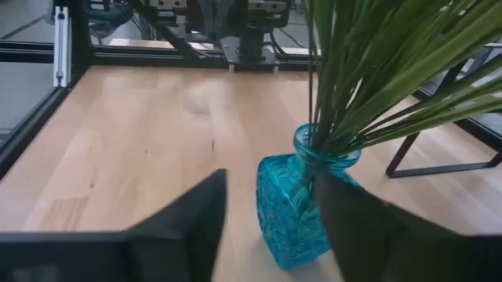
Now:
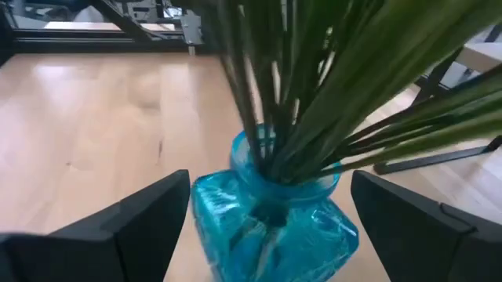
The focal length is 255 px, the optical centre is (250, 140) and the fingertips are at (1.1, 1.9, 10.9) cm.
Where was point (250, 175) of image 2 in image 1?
[307, 151]
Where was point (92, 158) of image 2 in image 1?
[162, 149]
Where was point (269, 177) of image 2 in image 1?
[319, 152]
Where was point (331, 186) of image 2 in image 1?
[355, 158]
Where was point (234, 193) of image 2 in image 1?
[290, 165]
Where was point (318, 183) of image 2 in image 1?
[347, 156]
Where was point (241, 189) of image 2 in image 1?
[295, 163]
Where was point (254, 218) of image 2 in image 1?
[307, 180]
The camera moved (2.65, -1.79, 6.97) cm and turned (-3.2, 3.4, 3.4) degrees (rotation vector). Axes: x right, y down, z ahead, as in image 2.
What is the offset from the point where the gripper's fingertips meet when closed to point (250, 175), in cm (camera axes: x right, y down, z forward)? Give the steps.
Same point in image 1: (307, 151)
Lens distortion: small
Without the rotation = (307, 151) rotated by (3.2, -3.4, -3.4) degrees = (291, 134)
Shift in x = 291 - 250 = 41 px
Pixels from centre = 291 - 250 = 41 px
Depth = (focal length * move right - pixels from centre * move ahead) / shift = (255 * 2.65 - 41 * 6.97) / 41 = (675.75 - 285.77) / 41 = 389.98 / 41 = 9.5 cm
Right of the camera = (x - centre x) * depth / focal length = (250 - 250) * 9.5 / 255 = 0.0 cm
Down from the camera = (y - centre y) * depth / focal length = (175 - 140) * 9.5 / 255 = 1.3 cm
From the fingertips = (right, down, depth) - fingertips = (0.0, 1.3, 9.5) - (1.1, 1.9, 10.9) = (-1.1, -0.6, -1.4) cm
If I closed now, would that point be between the fingertips? maybe
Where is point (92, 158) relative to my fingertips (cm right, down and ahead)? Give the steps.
Same point in image 1: (162, 149)
Lens distortion: small
Without the rotation = (162, 149) rotated by (3.2, -3.4, -3.4) degrees = (145, 141)
Shift in x = 145 - 92 = 53 px
Pixels from centre = 145 - 250 = -105 px
Depth = (focal length * move right - pixels from centre * move ahead) / shift = (255 * 2.65 - (-105) * 6.97) / 53 = (675.75 - (-731.85)) / 53 = 1407.6 / 53 = 26.6 cm
Right of the camera = (x - centre x) * depth / focal length = (92 - 250) * 26.6 / 255 = -16.5 cm
Down from the camera = (y - centre y) * depth / focal length = (158 - 140) * 26.6 / 255 = 1.9 cm
From the fingertips = (right, down, depth) - fingertips = (-16.5, 1.9, 26.6) - (1.1, 1.9, 10.9) = (-17.6, 0.0, 15.7) cm
If I closed now, would that point be between the fingertips? no
